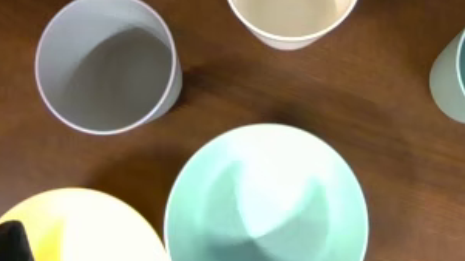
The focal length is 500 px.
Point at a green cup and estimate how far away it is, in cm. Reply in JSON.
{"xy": [268, 220], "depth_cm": 33.9}
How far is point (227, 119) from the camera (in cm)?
35.2
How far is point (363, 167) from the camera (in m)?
0.35
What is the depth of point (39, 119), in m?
0.35
